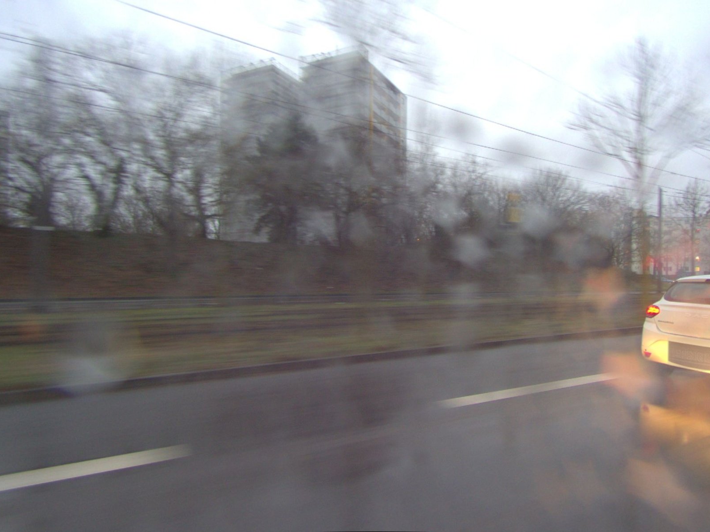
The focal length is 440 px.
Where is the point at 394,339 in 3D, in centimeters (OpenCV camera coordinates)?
(71, 125, 769)

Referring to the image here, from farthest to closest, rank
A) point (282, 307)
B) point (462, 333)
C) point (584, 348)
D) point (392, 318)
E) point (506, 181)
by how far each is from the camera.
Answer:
point (282, 307)
point (506, 181)
point (392, 318)
point (462, 333)
point (584, 348)

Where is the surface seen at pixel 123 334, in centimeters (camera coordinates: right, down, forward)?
(-433, 123, 843)

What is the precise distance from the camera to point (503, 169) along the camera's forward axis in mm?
11915

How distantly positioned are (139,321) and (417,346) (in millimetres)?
6666

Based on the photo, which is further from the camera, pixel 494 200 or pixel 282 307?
pixel 282 307

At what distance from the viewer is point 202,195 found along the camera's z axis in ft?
114

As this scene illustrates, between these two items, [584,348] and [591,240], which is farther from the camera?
[591,240]

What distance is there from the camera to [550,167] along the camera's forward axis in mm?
11446

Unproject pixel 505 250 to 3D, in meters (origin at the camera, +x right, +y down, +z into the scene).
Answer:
(4.25, -0.41, 12.13)

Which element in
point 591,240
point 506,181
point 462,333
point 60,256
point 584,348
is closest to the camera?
point 584,348

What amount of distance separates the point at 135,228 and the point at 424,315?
2783cm

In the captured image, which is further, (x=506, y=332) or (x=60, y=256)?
(x=60, y=256)

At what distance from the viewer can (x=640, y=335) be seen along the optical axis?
5229 mm

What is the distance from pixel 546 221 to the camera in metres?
11.6

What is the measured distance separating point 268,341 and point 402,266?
31.0 meters

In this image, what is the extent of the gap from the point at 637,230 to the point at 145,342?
44.7 ft

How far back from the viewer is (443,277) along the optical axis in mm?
38234

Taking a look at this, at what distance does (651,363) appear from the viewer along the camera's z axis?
505cm

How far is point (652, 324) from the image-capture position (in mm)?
5155

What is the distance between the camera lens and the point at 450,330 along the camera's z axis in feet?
29.8

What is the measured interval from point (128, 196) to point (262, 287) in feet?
43.6

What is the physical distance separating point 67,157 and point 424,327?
29.5 metres
